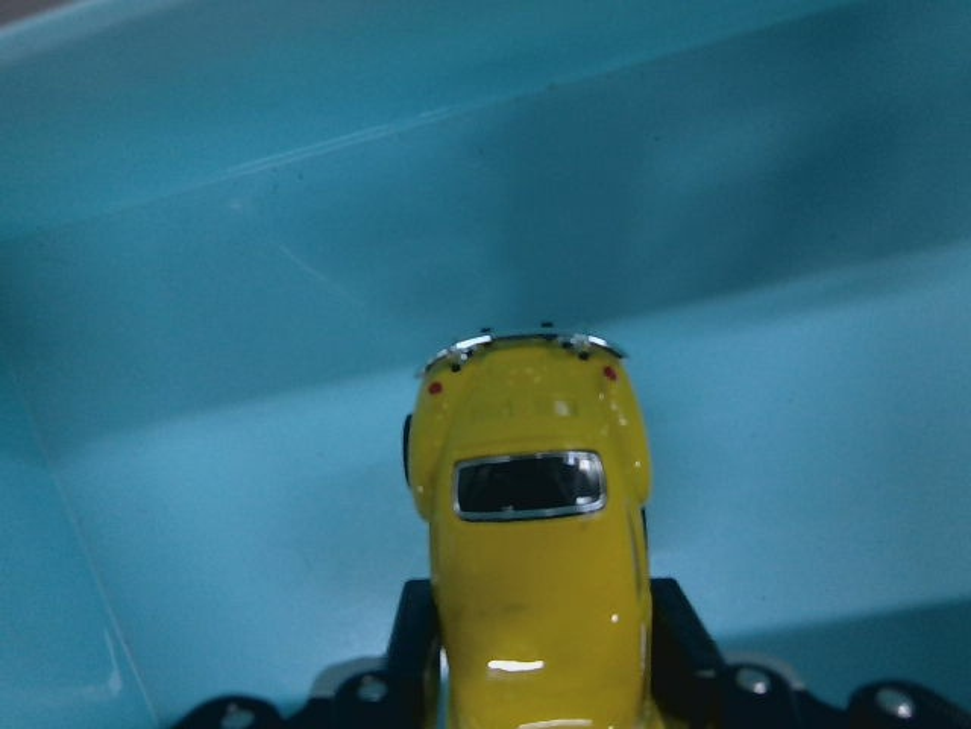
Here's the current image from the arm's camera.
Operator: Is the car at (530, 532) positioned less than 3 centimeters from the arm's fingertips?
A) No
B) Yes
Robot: A
